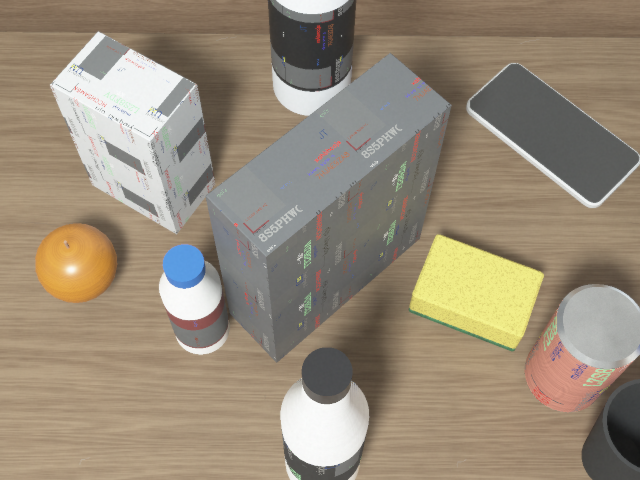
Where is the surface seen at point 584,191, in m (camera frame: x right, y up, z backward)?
(0.241, 0.044, -0.867)

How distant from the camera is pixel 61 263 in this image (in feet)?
2.540

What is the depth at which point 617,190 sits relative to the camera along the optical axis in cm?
87.7

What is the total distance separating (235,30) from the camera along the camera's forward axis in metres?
1.920

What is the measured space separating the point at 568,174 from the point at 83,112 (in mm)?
436

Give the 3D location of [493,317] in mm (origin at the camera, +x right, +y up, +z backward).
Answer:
(142, -64, -780)

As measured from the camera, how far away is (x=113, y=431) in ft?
2.543

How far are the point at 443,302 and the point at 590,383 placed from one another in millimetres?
137

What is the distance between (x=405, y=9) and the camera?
1.947m

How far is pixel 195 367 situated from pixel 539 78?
431mm

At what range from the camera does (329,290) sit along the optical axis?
76.3 cm

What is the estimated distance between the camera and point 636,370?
802 millimetres

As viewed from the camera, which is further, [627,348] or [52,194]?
[52,194]

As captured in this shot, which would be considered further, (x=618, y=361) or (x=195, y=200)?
(x=195, y=200)

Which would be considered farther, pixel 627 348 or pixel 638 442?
pixel 638 442

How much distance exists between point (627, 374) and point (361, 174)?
0.324 meters

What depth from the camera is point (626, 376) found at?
0.799m
